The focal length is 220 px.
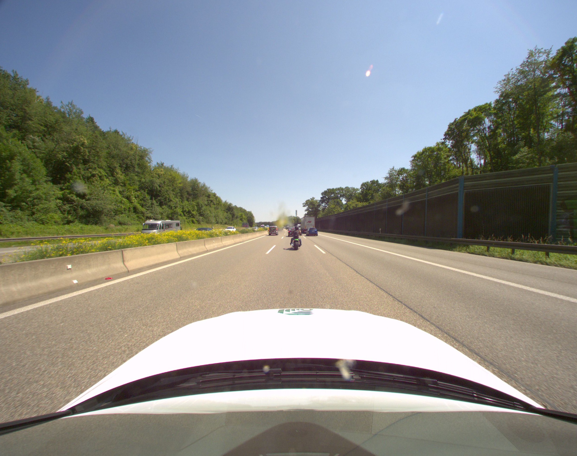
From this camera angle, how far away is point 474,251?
476 inches

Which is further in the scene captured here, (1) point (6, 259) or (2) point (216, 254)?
(2) point (216, 254)

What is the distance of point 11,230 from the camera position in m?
22.6

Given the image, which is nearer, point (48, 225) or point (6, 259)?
point (6, 259)

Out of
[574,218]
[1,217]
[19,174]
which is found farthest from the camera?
[19,174]

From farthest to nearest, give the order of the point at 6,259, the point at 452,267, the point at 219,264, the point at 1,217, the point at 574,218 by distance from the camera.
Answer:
the point at 1,217, the point at 574,218, the point at 219,264, the point at 452,267, the point at 6,259

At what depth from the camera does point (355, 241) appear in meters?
22.7

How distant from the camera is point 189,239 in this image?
12.9 meters

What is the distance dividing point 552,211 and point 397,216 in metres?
12.3

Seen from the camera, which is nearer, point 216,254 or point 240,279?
point 240,279

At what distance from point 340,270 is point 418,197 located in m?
16.9

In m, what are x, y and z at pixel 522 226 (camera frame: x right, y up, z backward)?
(13.58, 0.03, -12.76)

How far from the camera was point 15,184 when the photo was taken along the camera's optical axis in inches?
1026

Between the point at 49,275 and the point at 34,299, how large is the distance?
75 cm

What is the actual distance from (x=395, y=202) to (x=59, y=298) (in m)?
26.5

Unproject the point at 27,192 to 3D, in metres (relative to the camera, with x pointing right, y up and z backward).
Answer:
(-34.80, 4.37, -28.32)

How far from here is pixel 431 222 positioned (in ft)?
59.3

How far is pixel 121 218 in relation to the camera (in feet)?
136

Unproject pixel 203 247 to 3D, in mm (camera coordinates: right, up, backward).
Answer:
(-5889, -1364, -14264)

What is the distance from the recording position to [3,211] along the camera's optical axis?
78.9 feet

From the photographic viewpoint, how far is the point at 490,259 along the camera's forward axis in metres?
9.67

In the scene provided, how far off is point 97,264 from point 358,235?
3239cm

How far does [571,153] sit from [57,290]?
178 feet
